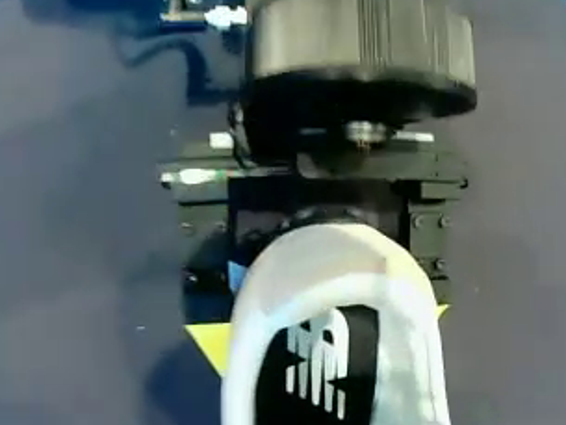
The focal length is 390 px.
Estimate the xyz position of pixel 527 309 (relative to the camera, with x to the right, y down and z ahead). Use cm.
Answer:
(16.3, 5.7, 21.7)

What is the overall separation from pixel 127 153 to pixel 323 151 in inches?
4.97

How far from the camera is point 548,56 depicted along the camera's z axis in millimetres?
248

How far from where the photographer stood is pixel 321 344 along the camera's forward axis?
0.17 metres

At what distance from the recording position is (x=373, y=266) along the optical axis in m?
0.10

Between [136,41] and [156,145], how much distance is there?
0.08 metres

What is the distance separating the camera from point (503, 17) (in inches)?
9.85

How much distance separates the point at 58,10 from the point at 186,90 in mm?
137

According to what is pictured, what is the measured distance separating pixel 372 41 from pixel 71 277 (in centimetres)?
20.3

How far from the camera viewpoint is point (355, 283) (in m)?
0.10

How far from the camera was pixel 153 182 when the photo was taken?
0.706 ft

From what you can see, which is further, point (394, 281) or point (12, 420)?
point (12, 420)

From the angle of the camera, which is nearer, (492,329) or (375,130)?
(375,130)

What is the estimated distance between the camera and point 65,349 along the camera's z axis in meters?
0.20

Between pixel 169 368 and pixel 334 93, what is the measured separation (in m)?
0.17

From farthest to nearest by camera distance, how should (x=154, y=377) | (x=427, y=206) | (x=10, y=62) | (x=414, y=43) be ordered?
(x=10, y=62)
(x=154, y=377)
(x=427, y=206)
(x=414, y=43)

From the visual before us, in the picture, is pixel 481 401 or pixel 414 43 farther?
pixel 481 401

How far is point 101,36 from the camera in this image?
0.23 meters

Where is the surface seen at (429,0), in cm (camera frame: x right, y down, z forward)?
(3.6, -5.6, 8.4)

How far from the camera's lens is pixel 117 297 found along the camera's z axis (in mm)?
204

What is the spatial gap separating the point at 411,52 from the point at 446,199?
0.10m

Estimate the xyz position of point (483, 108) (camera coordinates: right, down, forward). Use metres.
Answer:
(0.133, -0.076, 0.235)

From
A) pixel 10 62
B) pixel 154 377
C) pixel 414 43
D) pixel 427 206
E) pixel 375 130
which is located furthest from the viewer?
pixel 10 62
